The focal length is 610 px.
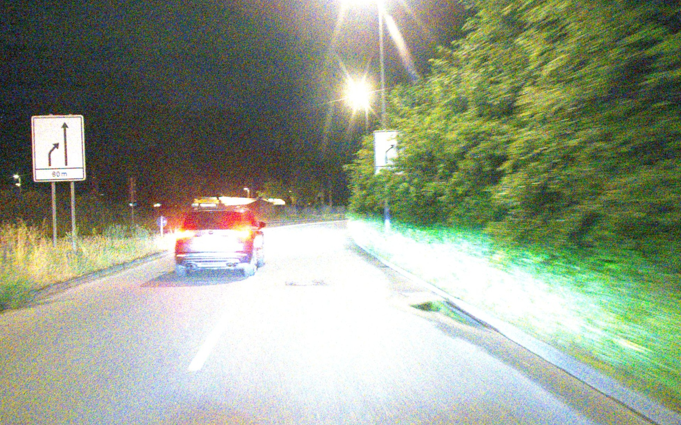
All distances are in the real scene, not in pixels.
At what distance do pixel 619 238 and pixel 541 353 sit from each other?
2.35 m

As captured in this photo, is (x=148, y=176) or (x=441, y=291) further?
(x=148, y=176)

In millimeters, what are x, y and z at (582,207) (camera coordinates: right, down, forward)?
(3620, -72, 9131)

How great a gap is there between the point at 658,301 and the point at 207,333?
5.25 meters

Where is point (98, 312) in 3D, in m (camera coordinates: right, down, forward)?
(-3.69, 1.45, 9.30)

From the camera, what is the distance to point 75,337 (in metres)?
7.40

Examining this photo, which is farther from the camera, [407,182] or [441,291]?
[407,182]

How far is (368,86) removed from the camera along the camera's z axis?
21.7 metres

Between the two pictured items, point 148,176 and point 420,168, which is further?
point 148,176

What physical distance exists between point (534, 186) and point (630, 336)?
4.32 m

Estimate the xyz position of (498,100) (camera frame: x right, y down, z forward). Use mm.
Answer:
(3495, -2369, 13507)

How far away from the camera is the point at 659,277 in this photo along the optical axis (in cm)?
768

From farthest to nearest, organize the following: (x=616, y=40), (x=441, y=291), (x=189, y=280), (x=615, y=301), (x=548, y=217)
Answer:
1. (x=189, y=280)
2. (x=441, y=291)
3. (x=548, y=217)
4. (x=616, y=40)
5. (x=615, y=301)

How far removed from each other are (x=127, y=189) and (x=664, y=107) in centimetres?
4630

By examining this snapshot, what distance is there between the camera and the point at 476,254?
1249cm

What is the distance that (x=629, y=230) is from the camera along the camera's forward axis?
26.4 feet

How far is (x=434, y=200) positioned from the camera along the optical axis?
17.4 metres

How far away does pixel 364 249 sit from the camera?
23.3 meters

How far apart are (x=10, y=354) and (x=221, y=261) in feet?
20.6

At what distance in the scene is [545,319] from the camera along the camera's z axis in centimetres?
689

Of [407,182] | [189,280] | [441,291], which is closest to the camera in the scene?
[441,291]

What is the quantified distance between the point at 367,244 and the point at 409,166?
5978mm

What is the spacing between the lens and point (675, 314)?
629cm
